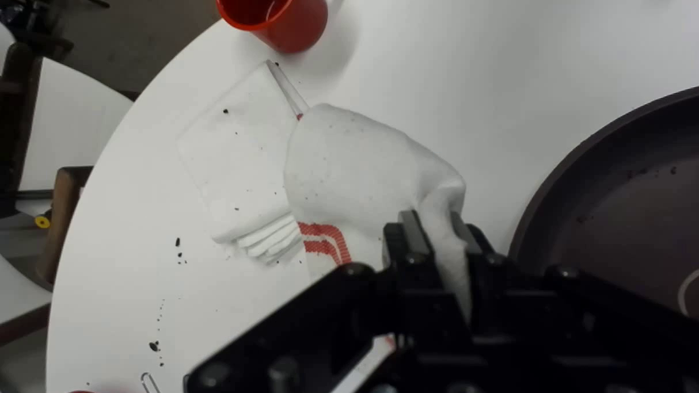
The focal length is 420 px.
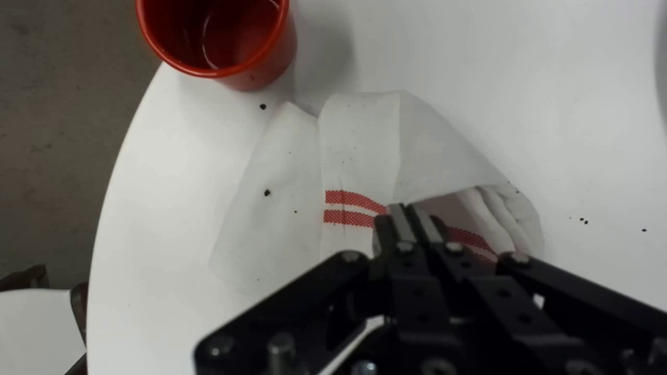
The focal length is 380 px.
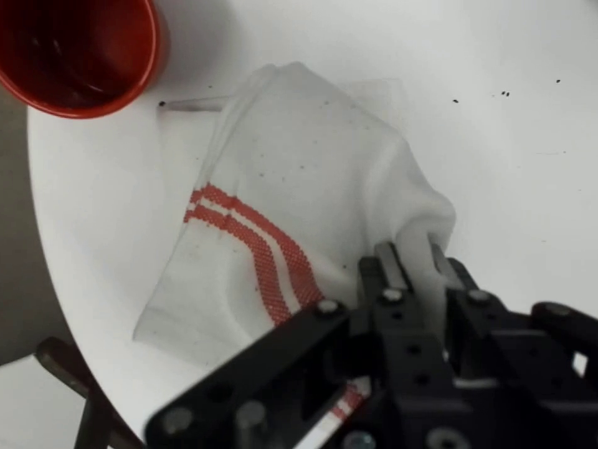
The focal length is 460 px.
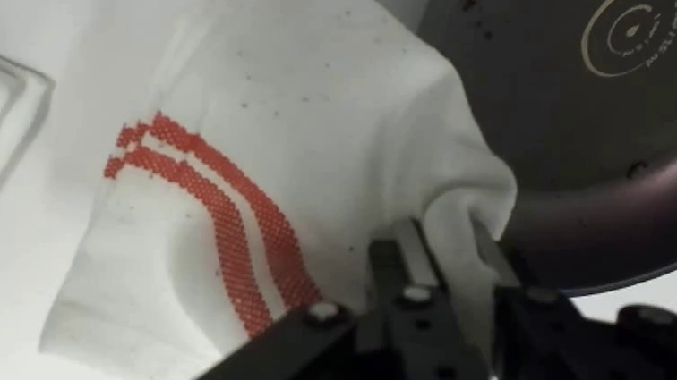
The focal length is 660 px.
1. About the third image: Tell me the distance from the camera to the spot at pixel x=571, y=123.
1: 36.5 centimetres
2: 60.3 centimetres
1: 36.5 centimetres
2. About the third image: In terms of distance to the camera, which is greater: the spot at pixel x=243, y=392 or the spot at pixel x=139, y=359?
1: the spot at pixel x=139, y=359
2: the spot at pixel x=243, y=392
1: the spot at pixel x=139, y=359
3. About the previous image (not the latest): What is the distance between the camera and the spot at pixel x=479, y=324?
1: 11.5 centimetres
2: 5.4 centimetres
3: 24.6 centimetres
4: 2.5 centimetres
1: 11.5 centimetres
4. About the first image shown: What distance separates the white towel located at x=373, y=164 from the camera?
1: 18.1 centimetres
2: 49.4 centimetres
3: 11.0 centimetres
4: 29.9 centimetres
1: 18.1 centimetres
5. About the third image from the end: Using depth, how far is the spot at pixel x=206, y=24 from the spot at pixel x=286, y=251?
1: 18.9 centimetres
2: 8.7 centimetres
1: 18.9 centimetres
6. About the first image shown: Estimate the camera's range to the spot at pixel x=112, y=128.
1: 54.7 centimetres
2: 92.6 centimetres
2: 92.6 centimetres
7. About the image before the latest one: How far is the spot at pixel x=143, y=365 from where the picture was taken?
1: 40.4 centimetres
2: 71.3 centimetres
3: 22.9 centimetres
1: 40.4 centimetres
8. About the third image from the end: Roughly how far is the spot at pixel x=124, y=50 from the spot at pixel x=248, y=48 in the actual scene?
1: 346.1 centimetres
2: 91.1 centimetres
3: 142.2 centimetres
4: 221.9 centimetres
2: 91.1 centimetres
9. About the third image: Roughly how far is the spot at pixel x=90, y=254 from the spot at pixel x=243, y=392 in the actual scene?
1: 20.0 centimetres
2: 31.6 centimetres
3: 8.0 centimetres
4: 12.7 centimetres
2: 31.6 centimetres
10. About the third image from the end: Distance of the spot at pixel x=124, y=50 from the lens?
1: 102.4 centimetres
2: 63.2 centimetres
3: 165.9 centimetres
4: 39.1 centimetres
1: 102.4 centimetres
